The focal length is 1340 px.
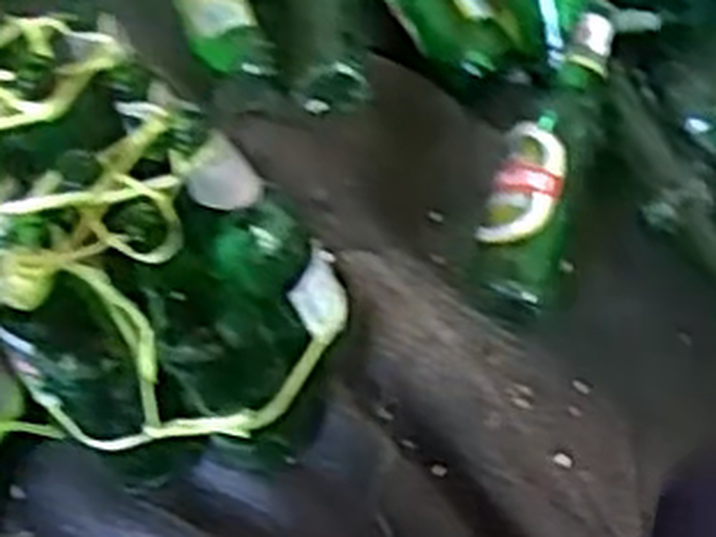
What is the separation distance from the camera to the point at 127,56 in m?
0.82

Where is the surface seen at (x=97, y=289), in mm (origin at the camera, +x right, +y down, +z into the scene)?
(-151, 12, 798)

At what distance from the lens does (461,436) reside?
92.6cm

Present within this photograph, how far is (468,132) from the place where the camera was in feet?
3.49

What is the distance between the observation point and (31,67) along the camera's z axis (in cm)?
83.9

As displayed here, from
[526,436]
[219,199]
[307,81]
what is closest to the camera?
[219,199]

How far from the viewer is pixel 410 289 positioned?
38.92 inches

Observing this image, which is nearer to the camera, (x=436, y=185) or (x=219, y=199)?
(x=219, y=199)

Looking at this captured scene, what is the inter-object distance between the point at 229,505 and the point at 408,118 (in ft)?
1.11

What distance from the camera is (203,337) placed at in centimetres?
81.2

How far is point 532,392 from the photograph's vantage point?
94.4 cm

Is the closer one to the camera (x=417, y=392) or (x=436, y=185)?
(x=417, y=392)

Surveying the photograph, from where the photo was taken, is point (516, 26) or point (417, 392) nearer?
point (417, 392)

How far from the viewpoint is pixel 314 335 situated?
91.0cm

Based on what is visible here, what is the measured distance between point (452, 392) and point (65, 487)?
0.28 metres

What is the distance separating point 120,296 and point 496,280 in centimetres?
28.6

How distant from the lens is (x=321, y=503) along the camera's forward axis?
0.90 metres

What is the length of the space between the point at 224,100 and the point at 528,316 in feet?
1.06

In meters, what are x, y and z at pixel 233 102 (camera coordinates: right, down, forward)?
(-0.100, -0.134, 1.097)

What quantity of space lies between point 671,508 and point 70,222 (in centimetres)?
43.1

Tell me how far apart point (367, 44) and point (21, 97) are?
0.35 metres

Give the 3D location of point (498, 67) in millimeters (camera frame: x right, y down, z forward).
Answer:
(114, -163, 1082)

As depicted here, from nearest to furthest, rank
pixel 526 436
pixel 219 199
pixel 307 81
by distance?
pixel 219 199
pixel 526 436
pixel 307 81
